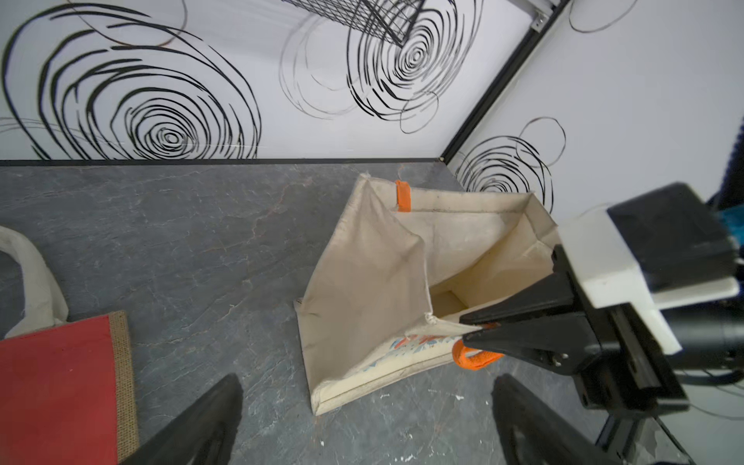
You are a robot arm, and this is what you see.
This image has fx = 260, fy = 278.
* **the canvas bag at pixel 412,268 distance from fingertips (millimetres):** 121
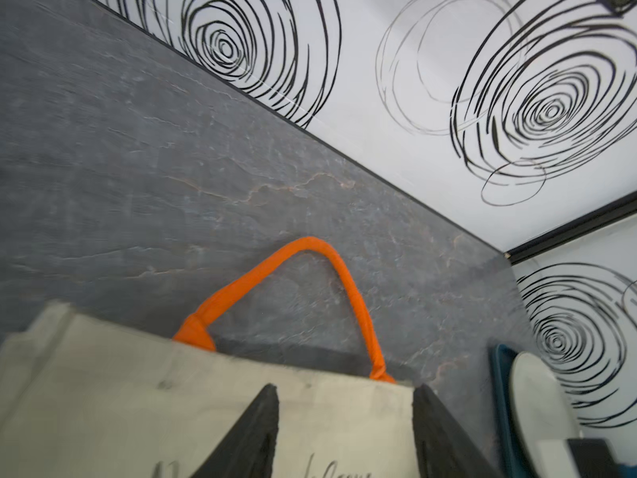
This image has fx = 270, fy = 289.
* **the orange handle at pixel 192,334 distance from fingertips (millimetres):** 152
